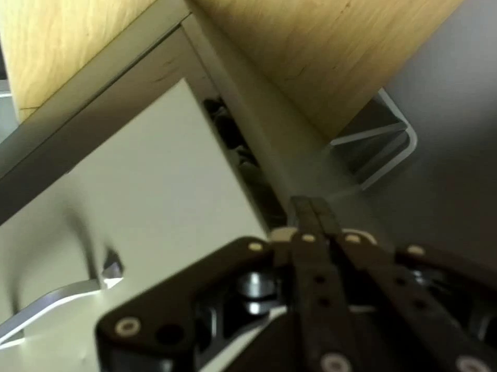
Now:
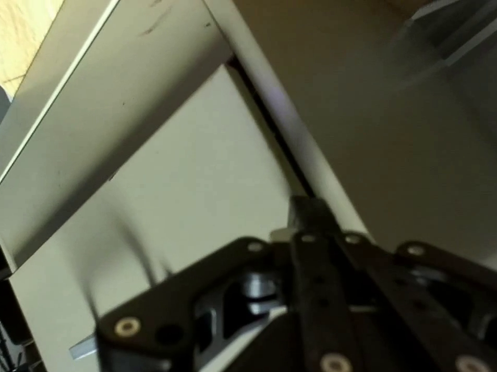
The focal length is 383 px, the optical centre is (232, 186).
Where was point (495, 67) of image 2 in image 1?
[401, 193]
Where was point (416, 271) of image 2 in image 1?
on the gripper
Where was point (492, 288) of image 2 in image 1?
on the gripper
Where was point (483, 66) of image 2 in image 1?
[392, 191]
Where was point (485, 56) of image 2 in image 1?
[393, 183]
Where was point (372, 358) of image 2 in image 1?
on the gripper
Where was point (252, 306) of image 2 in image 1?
moved
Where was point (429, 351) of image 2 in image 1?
on the gripper
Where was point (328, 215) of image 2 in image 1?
on the gripper
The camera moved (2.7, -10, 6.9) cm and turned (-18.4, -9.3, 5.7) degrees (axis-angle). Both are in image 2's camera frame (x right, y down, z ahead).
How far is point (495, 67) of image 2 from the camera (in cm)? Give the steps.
Same point in image 1: (401, 193)
Lens distortion: small
Corrected for the turn = (401, 193) rotated by (18.4, 9.3, -5.7) degrees = (488, 37)
Parallax in y = 37 - 67 = -30 px
Pixels from centre = 37 - 186 = -149 px
Depth = (focal length * move down - pixels from centre * move ahead) / parallax = (383 * (-10) - (-149) * 6.9) / (-30) = (-3830 - (-1028.1)) / (-30) = -2801.9 / (-30) = 93.4 cm
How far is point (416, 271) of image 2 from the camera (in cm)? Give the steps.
Same point in image 1: it moves with the camera, so can't triangulate
Depth by eye: about 11.4 cm
